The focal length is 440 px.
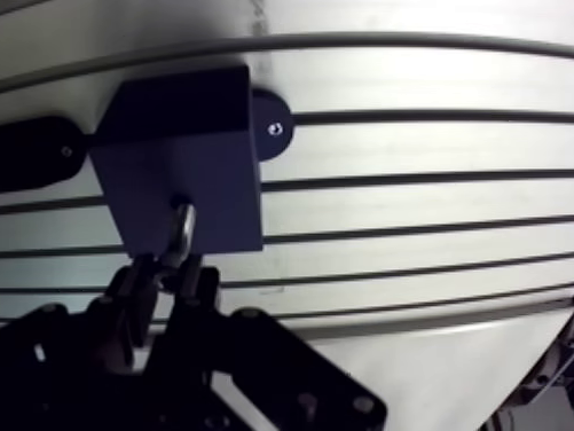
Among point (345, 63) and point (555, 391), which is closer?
point (345, 63)

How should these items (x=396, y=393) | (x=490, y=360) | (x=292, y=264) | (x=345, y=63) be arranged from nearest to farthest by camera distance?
(x=345, y=63), (x=292, y=264), (x=490, y=360), (x=396, y=393)

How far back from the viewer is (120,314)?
12.7cm

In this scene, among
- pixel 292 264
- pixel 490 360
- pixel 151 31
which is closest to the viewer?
pixel 151 31

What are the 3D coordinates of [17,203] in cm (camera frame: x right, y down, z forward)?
(-20.2, -1.0, 28.7)

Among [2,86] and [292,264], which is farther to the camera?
[292,264]

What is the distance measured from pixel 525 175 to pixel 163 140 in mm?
263

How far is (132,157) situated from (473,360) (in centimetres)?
44.1

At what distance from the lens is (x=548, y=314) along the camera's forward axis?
0.411 meters

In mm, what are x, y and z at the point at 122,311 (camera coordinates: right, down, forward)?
(-52, 30, 129)

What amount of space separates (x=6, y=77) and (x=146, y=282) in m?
0.183

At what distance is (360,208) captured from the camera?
12.17 inches

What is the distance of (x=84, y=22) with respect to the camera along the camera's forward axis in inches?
8.05

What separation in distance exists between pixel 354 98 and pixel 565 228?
242 mm

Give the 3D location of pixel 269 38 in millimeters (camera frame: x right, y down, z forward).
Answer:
(-8, -97, 228)

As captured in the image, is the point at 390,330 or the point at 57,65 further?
the point at 390,330

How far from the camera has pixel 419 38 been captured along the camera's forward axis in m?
0.230

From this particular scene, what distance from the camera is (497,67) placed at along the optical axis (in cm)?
23.7

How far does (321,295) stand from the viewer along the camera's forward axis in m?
0.374

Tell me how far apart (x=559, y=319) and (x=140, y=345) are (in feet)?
1.504

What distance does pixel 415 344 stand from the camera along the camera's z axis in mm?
423

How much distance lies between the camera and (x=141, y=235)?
21.8cm

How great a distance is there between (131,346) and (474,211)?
0.271m
